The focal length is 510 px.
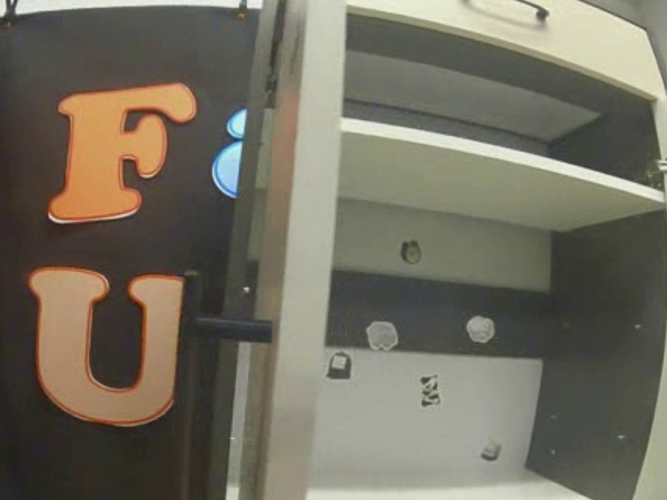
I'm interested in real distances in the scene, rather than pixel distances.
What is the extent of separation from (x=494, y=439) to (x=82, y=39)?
1.154 meters

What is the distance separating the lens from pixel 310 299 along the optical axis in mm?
142

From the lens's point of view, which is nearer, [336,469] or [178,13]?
[336,469]

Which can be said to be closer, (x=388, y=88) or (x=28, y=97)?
(x=388, y=88)

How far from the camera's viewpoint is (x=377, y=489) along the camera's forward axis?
0.595 metres

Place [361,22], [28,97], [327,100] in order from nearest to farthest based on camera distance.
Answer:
[327,100] → [361,22] → [28,97]

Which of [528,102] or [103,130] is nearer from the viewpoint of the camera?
[528,102]

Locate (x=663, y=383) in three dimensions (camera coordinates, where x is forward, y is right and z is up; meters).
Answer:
(0.473, 0.393, -0.158)

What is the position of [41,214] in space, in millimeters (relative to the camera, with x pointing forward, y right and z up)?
(792, -522, 86)

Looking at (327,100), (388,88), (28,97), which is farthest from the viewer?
(28,97)

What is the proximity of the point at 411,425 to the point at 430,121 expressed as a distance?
52.5cm

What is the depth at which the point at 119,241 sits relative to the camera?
2.663 feet

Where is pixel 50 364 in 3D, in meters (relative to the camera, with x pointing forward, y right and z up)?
(0.757, -0.497, -0.222)

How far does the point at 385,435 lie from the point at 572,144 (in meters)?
0.590

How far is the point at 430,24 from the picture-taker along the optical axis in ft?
1.448

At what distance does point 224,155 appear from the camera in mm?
871

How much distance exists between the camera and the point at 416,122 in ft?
2.408

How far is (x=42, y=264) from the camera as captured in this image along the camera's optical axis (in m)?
0.780

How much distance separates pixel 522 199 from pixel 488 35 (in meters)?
0.244

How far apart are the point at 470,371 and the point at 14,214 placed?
2.795 feet

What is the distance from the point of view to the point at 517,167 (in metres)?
0.483

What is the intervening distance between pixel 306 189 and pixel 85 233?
78.0cm

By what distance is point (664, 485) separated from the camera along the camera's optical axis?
1.358 ft
